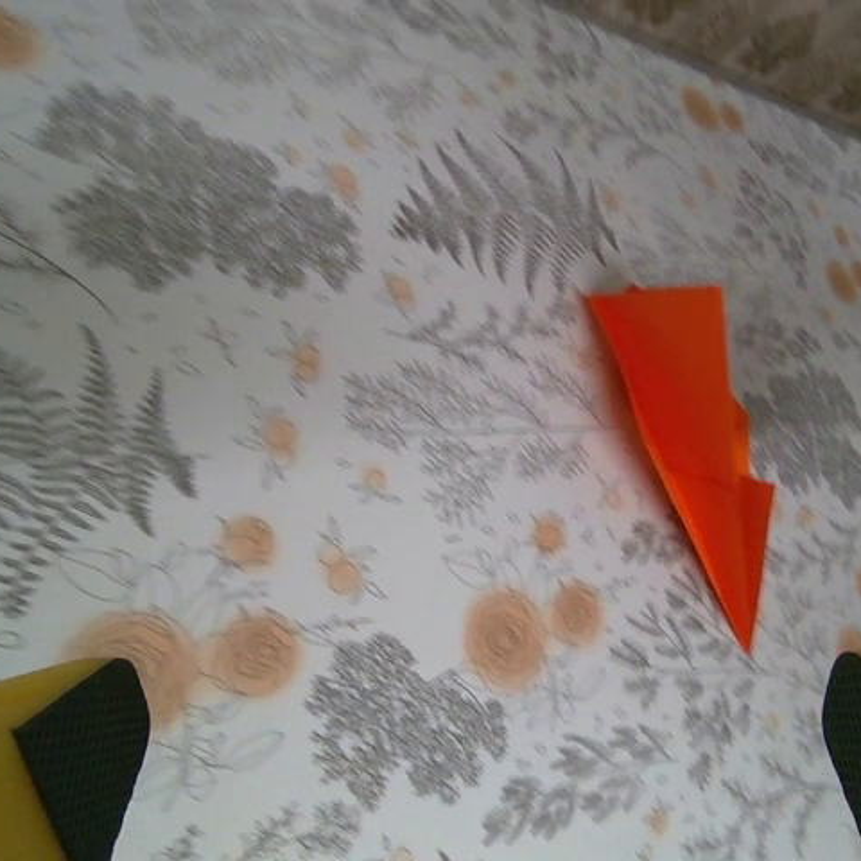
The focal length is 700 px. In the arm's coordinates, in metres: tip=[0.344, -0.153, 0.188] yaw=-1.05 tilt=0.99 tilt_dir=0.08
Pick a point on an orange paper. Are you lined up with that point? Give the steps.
Orange paper: pixel (664, 332)
Spot straight below the gripper: (198, 713)
Offset right in the picture ~ 0.201 m
Offset up in the picture ~ 0.186 m
Picture right, in the arm's axes = (cos(yaw), sin(yaw)) = (cos(-1.05), sin(-1.05)) = (0.498, -0.867)
Picture up, in the arm's axes = (-sin(yaw), cos(yaw)) = (0.867, 0.498)
Move = offset right * picture right + offset up * picture up = 0.201 * (0.498, -0.867) + 0.186 * (0.867, 0.498) = (0.261, -0.082) m
Goal = tip + move = (0.344, -0.153) + (0.261, -0.082) = (0.605, -0.235) m
Length of the move = sqrt(0.261**2 + (-0.082)**2) = 0.274 m
Lined up (within 0.02 m)? 0.274 >= 0.02, so no
